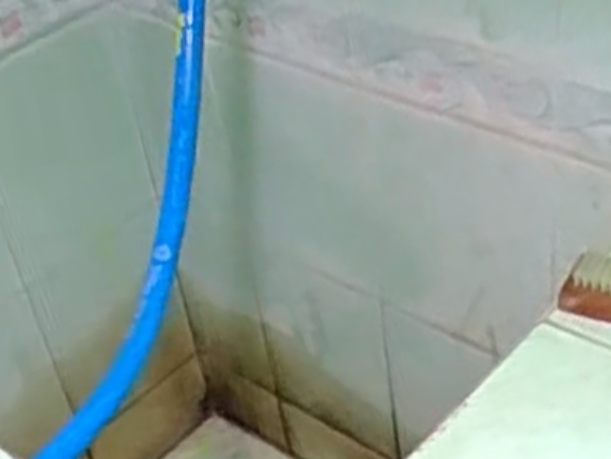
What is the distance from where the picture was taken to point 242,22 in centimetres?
112.8

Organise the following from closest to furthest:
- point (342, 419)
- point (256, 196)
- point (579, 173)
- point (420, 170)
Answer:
point (579, 173)
point (420, 170)
point (256, 196)
point (342, 419)

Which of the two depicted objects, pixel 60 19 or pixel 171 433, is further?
pixel 171 433

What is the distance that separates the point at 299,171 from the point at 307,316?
0.223 metres

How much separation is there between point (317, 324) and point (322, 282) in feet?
0.289

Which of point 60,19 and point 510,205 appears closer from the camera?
point 510,205

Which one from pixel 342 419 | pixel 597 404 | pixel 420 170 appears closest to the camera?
pixel 597 404

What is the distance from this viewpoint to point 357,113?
109.0cm

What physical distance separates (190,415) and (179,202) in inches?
34.21

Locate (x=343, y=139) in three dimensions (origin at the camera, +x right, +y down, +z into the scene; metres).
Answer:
(0.039, -0.089, 1.130)

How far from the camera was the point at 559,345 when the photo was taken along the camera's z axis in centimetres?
71.6

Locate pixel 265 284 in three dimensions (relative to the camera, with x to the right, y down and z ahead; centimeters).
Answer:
(-4.9, 6.7, 136.8)

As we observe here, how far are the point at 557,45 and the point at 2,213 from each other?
2.276 feet

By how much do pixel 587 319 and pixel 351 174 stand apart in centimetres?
46.2

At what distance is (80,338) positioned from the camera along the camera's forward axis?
139.7 cm

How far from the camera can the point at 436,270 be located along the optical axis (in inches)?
45.29

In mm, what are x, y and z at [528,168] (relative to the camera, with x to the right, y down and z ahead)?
(199, -54, 1002)

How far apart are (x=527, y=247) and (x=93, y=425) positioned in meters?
0.532

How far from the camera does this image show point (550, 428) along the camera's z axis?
2.184 feet

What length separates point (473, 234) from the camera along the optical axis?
109.4 centimetres

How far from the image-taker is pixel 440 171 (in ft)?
3.497

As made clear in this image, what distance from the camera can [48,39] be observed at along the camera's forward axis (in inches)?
50.10

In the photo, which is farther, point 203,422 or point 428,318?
point 203,422
